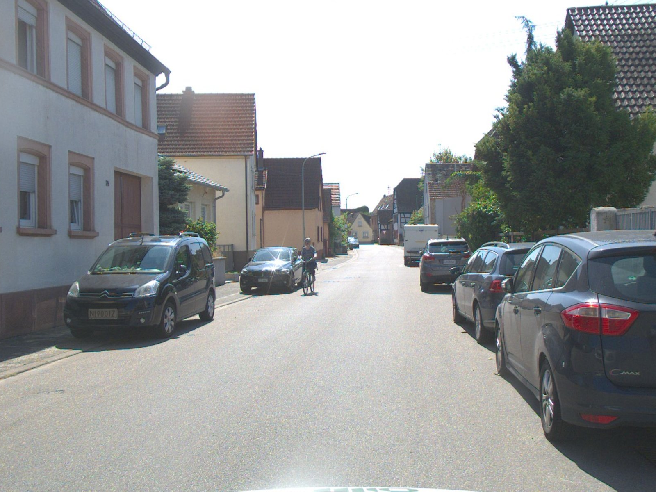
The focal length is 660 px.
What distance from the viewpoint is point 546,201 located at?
17516 mm

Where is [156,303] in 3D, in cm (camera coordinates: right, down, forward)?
(-293, 93, 1129)

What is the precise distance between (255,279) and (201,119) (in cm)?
2116

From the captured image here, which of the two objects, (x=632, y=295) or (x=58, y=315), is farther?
(x=58, y=315)

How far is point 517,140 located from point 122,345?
482 inches

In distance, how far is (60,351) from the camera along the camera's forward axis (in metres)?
10.5

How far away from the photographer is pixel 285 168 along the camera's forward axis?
61199mm

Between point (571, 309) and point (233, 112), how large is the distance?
126 feet

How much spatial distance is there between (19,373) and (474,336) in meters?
6.85

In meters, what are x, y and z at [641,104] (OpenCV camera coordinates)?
(8.82, -3.80, 18.59)

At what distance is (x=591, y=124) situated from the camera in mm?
16533

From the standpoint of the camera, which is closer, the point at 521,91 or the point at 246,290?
the point at 521,91

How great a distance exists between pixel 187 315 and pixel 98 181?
177 inches

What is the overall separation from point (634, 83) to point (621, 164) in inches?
162

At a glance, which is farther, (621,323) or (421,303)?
(421,303)

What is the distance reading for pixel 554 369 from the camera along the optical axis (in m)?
5.44

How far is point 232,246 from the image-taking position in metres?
39.0

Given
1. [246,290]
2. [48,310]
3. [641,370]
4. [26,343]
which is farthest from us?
[246,290]

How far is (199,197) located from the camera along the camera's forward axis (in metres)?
31.2

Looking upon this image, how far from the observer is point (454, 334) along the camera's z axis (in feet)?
36.8

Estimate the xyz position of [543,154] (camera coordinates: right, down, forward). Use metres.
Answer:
(5.54, -2.24, 17.00)

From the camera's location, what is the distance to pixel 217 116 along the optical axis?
136ft

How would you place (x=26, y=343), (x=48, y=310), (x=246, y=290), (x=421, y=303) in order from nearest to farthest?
(x=26, y=343) → (x=48, y=310) → (x=421, y=303) → (x=246, y=290)
